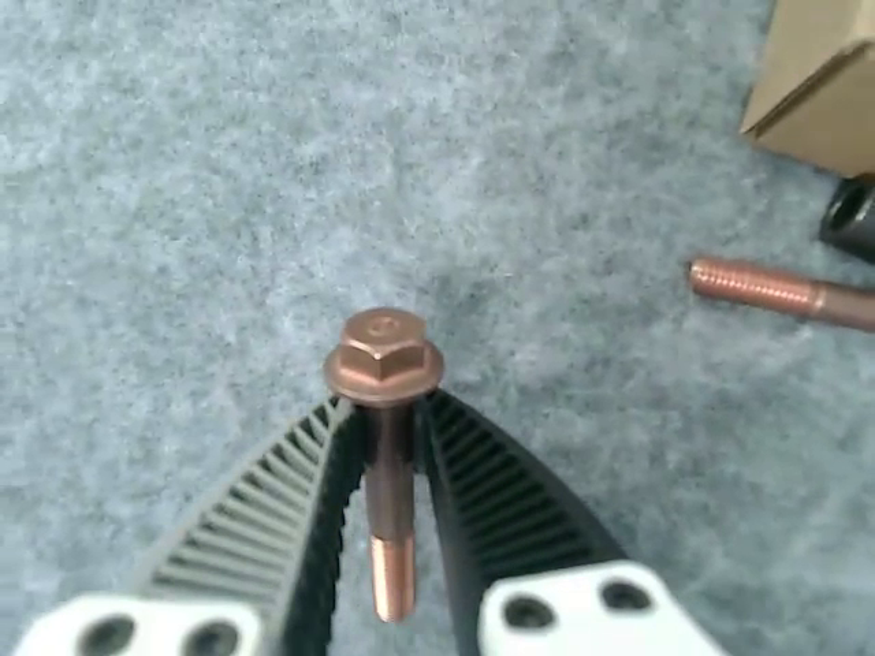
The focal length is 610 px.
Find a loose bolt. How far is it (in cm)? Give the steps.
Location: (779, 291)
Edges: (778, 311), (787, 272)
Span in pixels = sqrt((787 - 778)^2 + (311 - 272)^2) = 40 px
Actual span ≈ 1.0 cm
Depth = focal length * actual span / span in pixels = 610 * 1.0 / 40 = 15.2 cm
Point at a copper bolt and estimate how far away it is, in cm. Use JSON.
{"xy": [386, 364], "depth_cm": 11.5}
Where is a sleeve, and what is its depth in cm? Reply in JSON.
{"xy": [849, 219], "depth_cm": 15.8}
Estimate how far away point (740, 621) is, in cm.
16.1
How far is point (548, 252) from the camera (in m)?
0.167
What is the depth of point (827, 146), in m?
0.160
